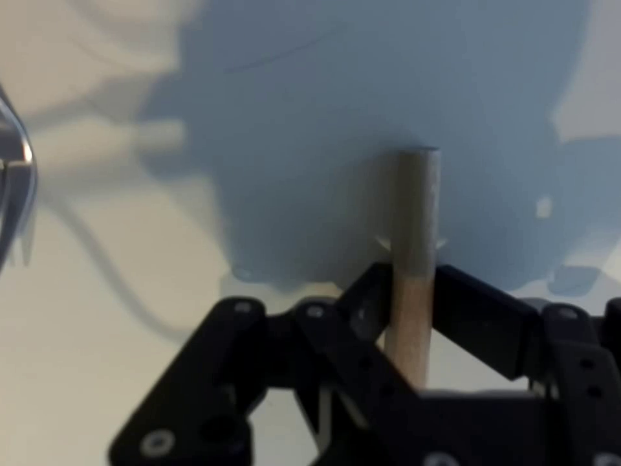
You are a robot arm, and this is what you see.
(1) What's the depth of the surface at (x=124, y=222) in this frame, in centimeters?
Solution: 15.8
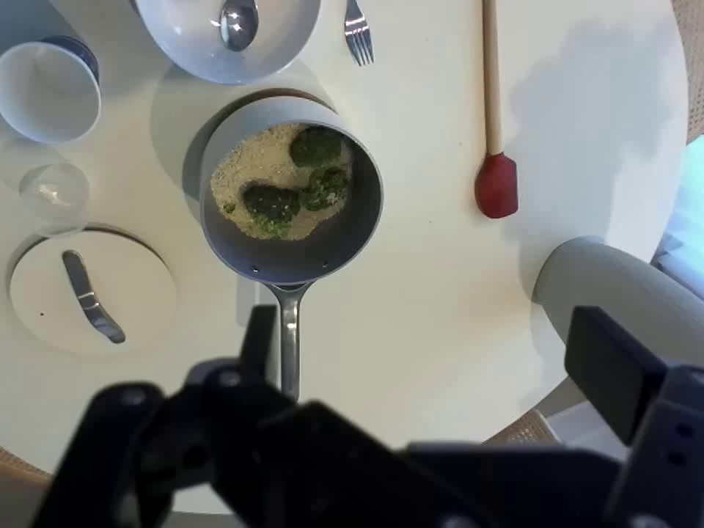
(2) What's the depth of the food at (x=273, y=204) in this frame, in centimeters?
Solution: 63.7
